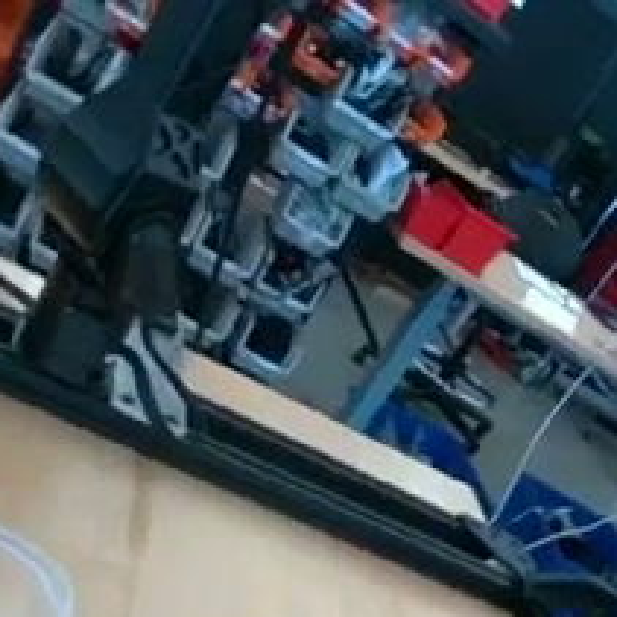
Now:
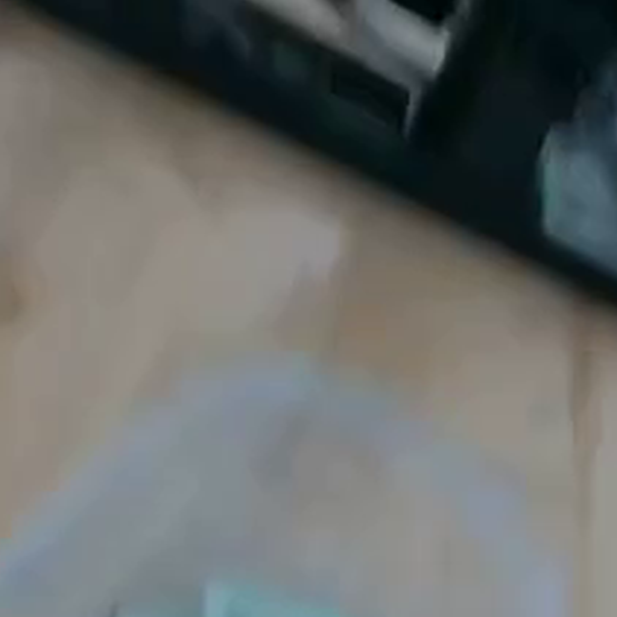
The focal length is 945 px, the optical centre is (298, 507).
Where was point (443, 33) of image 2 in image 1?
[47, 279]
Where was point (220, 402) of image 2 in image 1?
out of view
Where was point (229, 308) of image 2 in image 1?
out of view
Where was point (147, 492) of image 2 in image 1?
out of view
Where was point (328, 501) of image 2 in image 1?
out of view
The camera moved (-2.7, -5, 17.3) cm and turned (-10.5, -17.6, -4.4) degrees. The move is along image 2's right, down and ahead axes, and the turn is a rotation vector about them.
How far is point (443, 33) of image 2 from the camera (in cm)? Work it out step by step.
In image 1: (47, 279)
Lens distortion: small
Corrected for the turn = (47, 279) rotated by (10.5, 17.6, 4.4) degrees = (363, 86)
Shift in x = 363 - 443 = -80 px
Pixels from centre = 363 - 298 = 65 px
Depth = (focal length * move right - pixels from centre * move ahead) / shift = (945 * (-2.7) - 65 * 17.3) / (-80) = (-2551.5 - 1124.5) / (-80) = -3676 / (-80) = 46.0 cm
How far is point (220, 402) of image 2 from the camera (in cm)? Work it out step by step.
In image 1: out of view, so can't triangulate
Depth: about 26.5 cm
